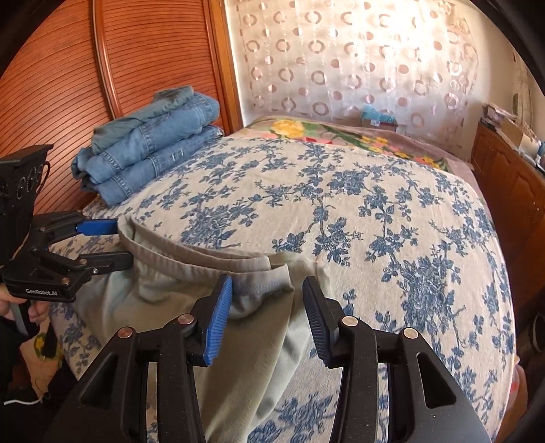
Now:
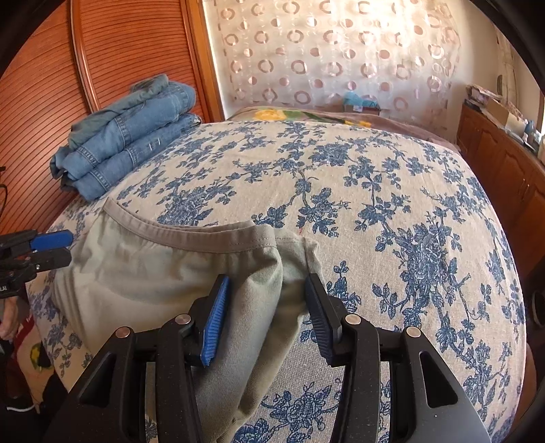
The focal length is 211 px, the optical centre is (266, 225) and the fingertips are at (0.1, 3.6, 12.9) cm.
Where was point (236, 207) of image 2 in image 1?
[258, 230]
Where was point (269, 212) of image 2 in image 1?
[288, 238]
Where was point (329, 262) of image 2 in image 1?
[339, 289]
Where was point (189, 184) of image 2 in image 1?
[212, 201]
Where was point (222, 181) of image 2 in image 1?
[245, 202]
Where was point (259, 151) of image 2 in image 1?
[280, 174]
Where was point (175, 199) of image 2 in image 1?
[199, 215]
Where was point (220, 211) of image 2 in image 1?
[243, 233]
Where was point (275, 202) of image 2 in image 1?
[294, 229]
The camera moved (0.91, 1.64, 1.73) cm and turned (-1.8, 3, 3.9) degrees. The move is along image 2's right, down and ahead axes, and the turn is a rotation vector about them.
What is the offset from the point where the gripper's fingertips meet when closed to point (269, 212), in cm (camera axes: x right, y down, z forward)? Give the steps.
Same point in image 1: (288, 238)
Lens distortion: small
With the camera's turn undone = (288, 238) rotated by (1.8, -3, -3.9) degrees = (277, 230)
Disparity in y = 230 - 212 = 18 px
Pixels from centre = 230 - 225 = 5 px
Depth = (focal length × move down - pixels from centre × move ahead) / disparity = (211 × 1.64 - 5 × 1.73) / 18 = (346.04 - 8.65) / 18 = 337.39 / 18 = 18.7 cm
Right of the camera = (x - centre x) × depth / focal length = (269 - 266) × 18.7 / 211 = 0.3 cm
Down from the camera = (y - centre y) × depth / focal length = (212 - 225) × 18.7 / 211 = -1.2 cm
Offset = (right, down, depth) - fingertips = (0.3, -1.2, 18.7) - (0.1, 3.6, 12.9) = (0.2, -4.8, 5.8) cm
Would closing now pinch that exact spot? no
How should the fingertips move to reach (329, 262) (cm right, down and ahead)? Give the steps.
Same point in image 1: (339, 289)
Lens distortion: too large to triangulate
Depth ≈ 14.0 cm
Right of the camera ≈ 4.4 cm
Down from the camera ≈ 2.6 cm
Offset = (right, down, depth) - fingertips = (4.4, 2.6, 14.0) - (0.1, 3.6, 12.9) = (4.3, -1.0, 1.1) cm
Would closing now pinch that exact spot? maybe
